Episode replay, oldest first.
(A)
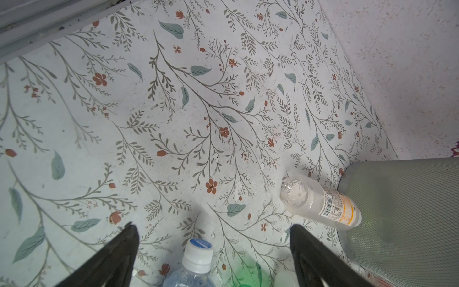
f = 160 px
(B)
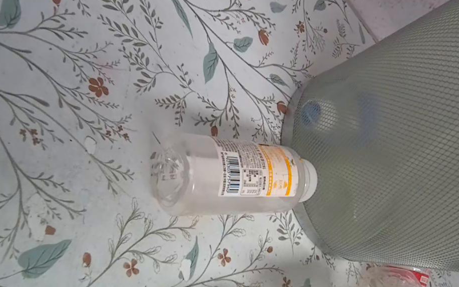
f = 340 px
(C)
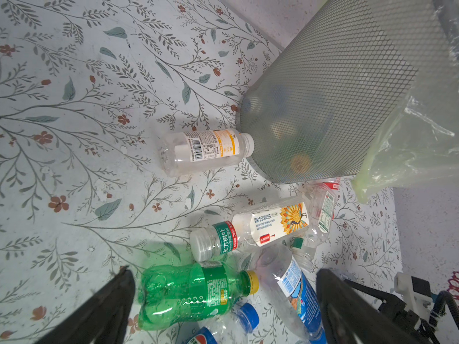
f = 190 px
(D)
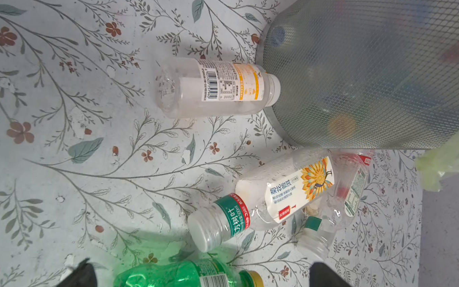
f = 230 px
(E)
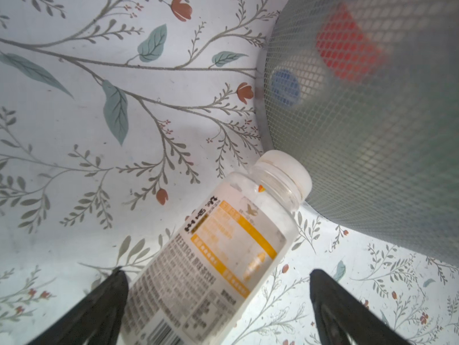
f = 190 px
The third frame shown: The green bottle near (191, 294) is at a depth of 224 mm.
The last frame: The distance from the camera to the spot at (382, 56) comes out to 78 mm.
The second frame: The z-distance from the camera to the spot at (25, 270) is 195 mm.
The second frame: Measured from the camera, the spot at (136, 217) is 247 mm away.
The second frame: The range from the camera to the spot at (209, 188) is 230 mm.
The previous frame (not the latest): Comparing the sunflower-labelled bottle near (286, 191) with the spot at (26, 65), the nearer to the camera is the spot at (26, 65).
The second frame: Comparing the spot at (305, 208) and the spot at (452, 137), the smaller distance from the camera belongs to the spot at (452, 137).
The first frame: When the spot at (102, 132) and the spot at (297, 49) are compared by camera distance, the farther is the spot at (297, 49).
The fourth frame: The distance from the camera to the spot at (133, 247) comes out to 220 mm.
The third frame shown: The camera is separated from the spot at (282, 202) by 320 mm.
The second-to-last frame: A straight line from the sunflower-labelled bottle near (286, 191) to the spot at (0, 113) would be 279 mm long.
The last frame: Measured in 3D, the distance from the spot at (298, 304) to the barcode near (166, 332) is 139 mm.
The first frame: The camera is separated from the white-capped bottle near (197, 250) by 163 mm.
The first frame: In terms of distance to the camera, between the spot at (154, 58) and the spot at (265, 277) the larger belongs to the spot at (265, 277).
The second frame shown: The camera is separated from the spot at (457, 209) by 251 mm.
